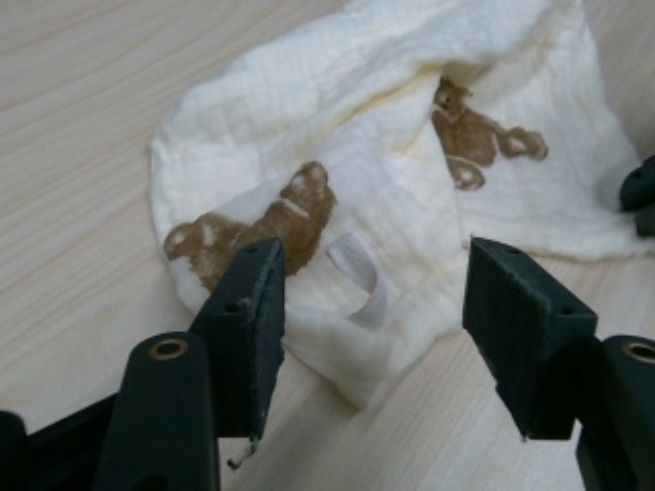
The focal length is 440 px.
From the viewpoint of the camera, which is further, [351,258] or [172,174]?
[172,174]

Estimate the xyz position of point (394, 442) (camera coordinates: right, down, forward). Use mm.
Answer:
(20, 61, 135)

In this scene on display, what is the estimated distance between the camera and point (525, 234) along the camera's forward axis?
0.611 ft

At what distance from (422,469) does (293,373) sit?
4.9 cm

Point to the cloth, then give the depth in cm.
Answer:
[396, 131], 18.2 cm

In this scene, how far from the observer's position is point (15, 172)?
0.574 feet

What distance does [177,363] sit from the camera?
0.213ft

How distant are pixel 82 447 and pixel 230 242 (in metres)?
0.090

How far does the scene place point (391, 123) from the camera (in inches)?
7.21

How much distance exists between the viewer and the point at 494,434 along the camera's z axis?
5.50 inches

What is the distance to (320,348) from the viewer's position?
0.461 feet

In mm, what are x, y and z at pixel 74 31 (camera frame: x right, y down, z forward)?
(-129, -110, 227)

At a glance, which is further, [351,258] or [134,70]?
[134,70]

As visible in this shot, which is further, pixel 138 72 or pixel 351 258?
pixel 138 72

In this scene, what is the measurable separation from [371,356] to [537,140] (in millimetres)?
152

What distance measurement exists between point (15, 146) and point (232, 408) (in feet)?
0.556

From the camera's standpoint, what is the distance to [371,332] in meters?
0.140

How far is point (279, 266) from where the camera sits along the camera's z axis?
0.100 meters
